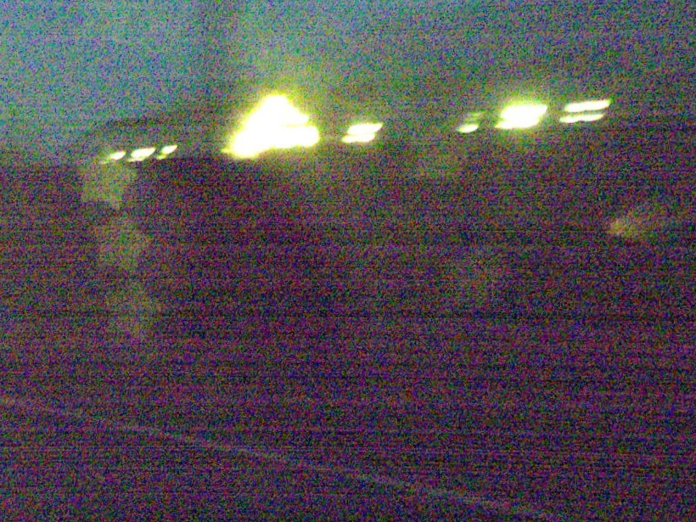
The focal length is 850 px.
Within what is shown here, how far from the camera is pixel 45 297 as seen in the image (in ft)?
27.0

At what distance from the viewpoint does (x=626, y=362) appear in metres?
5.68

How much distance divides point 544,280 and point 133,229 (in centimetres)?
439

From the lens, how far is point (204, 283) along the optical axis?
28.2 feet

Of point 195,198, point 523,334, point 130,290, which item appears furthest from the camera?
point 130,290

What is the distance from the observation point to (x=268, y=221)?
812 centimetres

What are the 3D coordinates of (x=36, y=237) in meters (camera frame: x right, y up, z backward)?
(-3.84, 0.27, -9.95)

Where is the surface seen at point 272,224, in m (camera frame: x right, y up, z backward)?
(-0.73, 0.33, -8.11)

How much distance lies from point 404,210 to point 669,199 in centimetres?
200

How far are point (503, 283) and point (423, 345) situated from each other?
110cm

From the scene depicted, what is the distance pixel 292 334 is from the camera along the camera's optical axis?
6766mm

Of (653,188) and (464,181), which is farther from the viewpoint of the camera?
(464,181)

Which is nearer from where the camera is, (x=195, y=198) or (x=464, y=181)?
(x=464, y=181)

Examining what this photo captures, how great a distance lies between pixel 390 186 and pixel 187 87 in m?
43.3

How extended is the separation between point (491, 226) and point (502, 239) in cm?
13

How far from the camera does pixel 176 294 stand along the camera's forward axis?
28.8 ft

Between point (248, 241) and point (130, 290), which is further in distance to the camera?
point (130, 290)

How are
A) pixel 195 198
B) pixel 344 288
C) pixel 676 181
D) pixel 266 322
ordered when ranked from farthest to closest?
pixel 195 198
pixel 344 288
pixel 266 322
pixel 676 181

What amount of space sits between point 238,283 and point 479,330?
3126mm

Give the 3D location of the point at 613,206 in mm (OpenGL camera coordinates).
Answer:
(1864, 396, -6611)

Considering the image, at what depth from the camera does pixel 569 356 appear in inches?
227

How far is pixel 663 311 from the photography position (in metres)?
6.49

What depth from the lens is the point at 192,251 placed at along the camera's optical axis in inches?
340
